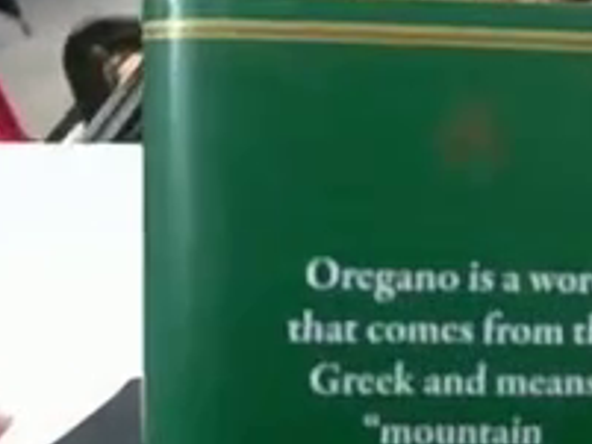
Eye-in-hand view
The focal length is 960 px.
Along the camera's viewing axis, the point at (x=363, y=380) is 6.5 cm out.
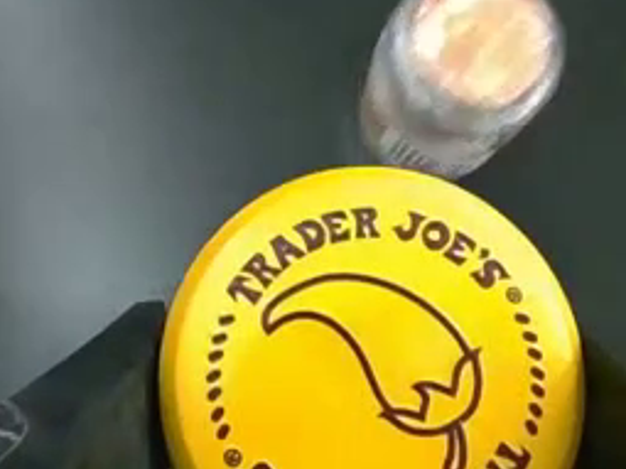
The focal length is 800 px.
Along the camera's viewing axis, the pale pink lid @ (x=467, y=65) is 17.4 cm out.
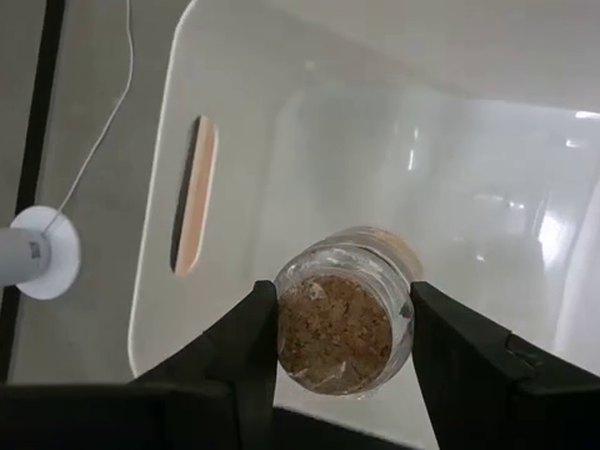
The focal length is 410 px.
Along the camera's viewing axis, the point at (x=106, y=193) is 124.5 cm out.
